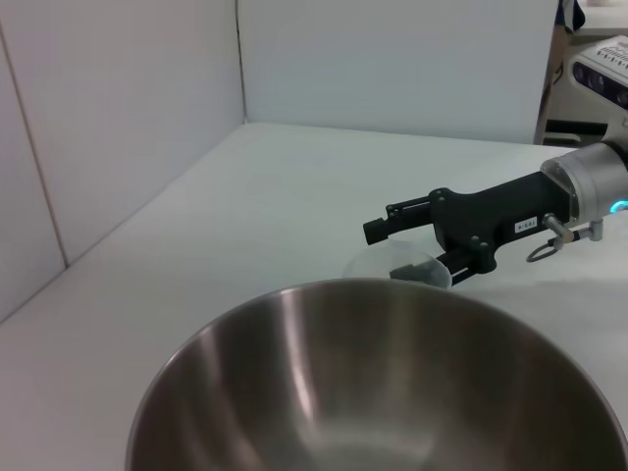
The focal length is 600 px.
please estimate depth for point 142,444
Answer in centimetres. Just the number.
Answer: 27.2
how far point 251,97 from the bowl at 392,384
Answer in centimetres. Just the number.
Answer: 58.1
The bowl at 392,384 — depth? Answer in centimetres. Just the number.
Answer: 37.9
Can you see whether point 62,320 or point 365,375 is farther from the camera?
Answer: point 62,320
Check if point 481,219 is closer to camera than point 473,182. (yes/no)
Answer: yes
